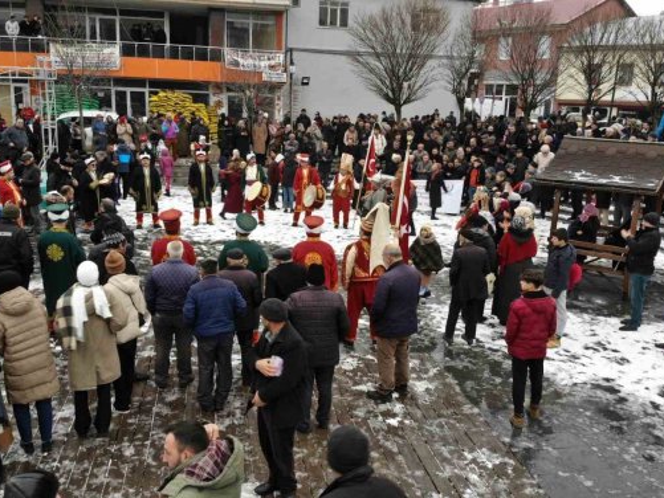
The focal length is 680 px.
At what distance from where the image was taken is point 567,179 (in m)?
11.7

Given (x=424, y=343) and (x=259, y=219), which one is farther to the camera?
(x=259, y=219)

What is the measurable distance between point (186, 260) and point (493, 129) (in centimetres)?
1644

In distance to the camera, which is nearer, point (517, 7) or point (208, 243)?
point (208, 243)

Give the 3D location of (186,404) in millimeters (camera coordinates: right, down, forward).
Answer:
(-1500, 1603, 7015)

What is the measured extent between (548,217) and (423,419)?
476 inches

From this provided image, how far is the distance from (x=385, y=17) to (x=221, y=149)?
10.5 meters

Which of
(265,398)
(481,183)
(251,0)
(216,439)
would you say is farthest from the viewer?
(251,0)

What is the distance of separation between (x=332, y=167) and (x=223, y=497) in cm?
1956

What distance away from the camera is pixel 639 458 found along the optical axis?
6.48 meters

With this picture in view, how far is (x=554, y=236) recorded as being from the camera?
8.94 m

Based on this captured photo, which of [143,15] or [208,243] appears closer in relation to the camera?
[208,243]

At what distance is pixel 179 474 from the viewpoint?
11.3 ft

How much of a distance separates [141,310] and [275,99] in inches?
1019

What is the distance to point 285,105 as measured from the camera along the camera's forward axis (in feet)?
111

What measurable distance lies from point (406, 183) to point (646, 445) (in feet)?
18.5

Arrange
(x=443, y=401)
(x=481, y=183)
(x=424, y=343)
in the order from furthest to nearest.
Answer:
(x=481, y=183)
(x=424, y=343)
(x=443, y=401)

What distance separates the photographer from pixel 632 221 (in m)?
11.3

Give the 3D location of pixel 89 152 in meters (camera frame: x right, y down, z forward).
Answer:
(-7.20, -2.85, 20.28)

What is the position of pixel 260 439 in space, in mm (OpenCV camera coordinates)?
(-580, 1541, 5513)

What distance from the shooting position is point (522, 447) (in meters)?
6.56

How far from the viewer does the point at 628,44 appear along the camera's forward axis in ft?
95.9

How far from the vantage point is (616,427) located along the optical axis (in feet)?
23.3
